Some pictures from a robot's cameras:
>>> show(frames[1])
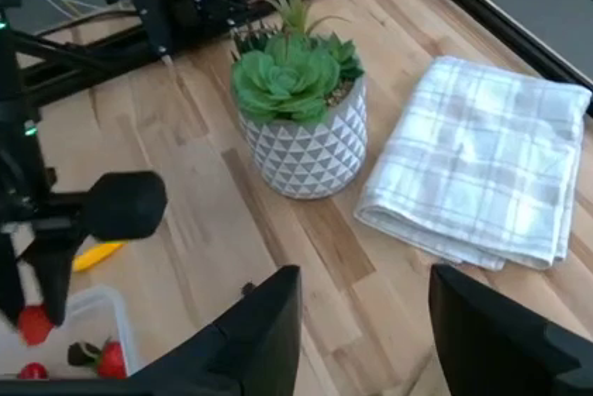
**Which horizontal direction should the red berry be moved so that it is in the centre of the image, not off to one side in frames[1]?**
right

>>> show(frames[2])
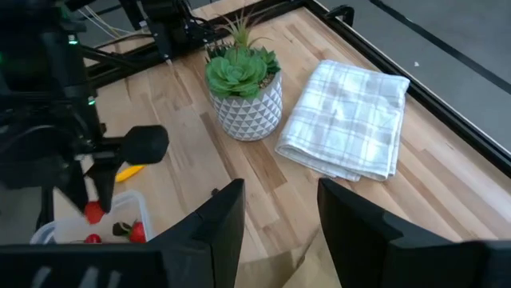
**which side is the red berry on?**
left

